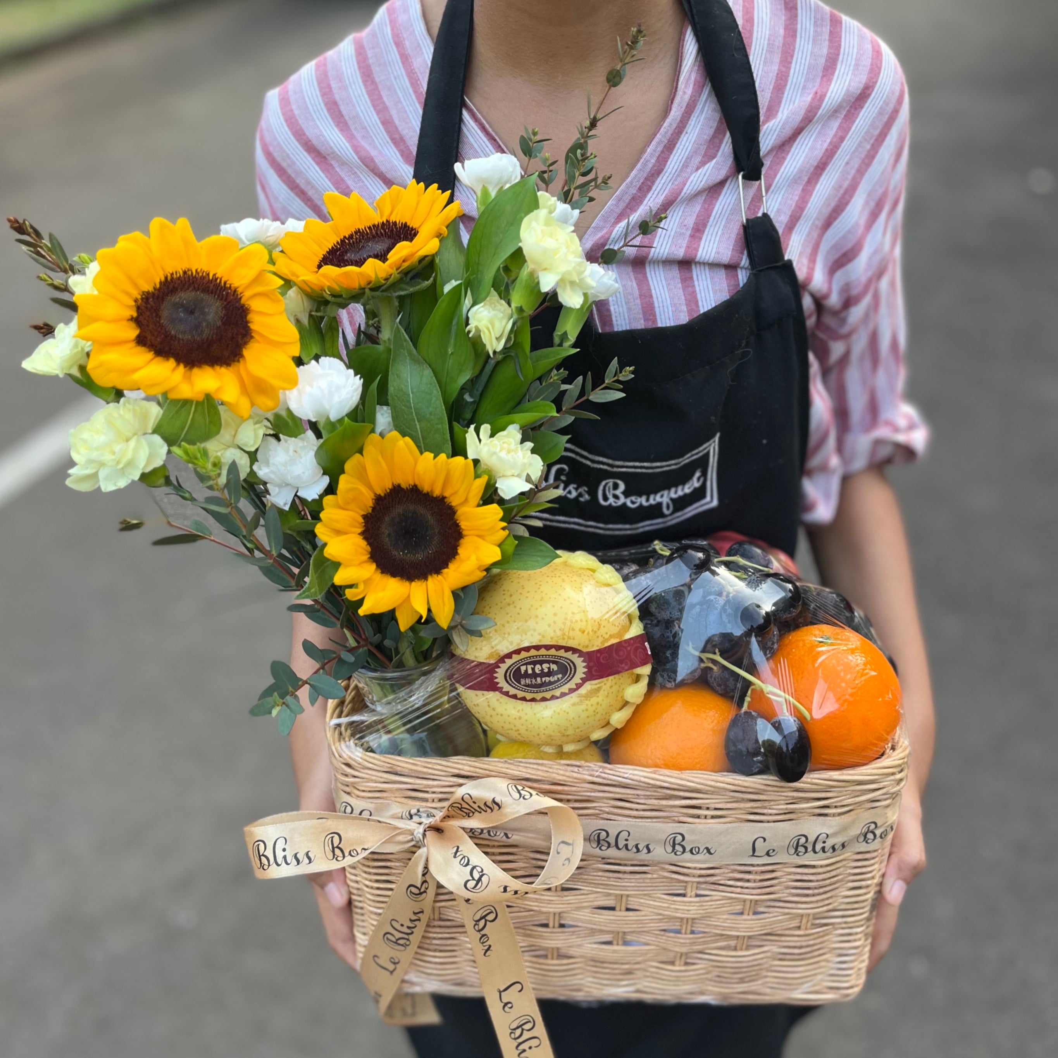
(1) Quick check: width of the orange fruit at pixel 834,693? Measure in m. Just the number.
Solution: 0.071
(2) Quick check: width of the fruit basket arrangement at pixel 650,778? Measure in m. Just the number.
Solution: 0.273
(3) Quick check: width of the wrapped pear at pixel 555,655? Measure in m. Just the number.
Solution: 0.088
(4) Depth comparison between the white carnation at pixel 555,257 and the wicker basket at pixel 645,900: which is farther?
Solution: wicker basket
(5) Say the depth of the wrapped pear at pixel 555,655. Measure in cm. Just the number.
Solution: 79.2
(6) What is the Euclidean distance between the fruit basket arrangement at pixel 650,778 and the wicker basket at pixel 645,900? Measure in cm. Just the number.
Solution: 8.6
